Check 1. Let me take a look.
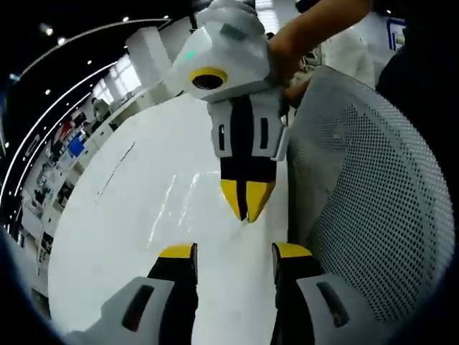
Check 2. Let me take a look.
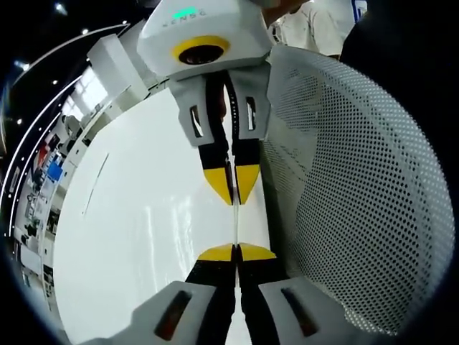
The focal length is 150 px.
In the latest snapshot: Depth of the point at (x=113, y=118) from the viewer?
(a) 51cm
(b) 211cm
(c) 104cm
(b) 211cm

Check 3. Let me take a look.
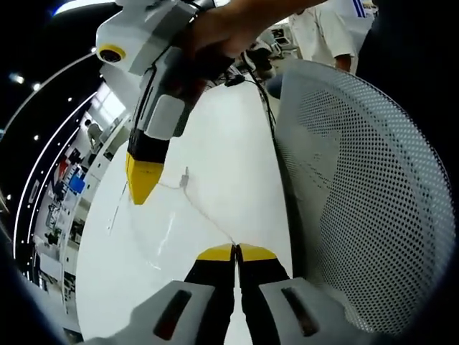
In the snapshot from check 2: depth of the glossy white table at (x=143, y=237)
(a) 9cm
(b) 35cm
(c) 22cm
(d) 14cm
(c) 22cm

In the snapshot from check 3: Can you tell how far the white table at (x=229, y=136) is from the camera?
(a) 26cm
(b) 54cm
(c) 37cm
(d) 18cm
(c) 37cm

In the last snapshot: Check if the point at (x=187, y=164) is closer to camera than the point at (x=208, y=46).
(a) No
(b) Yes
(a) No

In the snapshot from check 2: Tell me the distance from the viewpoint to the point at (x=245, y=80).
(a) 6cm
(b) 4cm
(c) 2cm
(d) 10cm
(d) 10cm

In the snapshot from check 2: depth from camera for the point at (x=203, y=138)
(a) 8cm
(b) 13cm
(b) 13cm

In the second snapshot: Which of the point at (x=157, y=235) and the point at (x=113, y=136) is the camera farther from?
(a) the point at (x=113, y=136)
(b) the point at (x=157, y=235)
(a) the point at (x=113, y=136)

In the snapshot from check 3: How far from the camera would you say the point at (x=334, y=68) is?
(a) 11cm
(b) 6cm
(a) 11cm

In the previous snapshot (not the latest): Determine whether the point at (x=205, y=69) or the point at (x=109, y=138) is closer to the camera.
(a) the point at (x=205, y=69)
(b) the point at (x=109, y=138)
(a) the point at (x=205, y=69)

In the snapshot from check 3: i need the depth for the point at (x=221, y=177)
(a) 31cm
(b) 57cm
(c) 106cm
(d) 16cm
(a) 31cm

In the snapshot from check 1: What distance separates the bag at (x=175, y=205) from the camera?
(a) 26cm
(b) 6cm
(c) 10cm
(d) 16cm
(a) 26cm

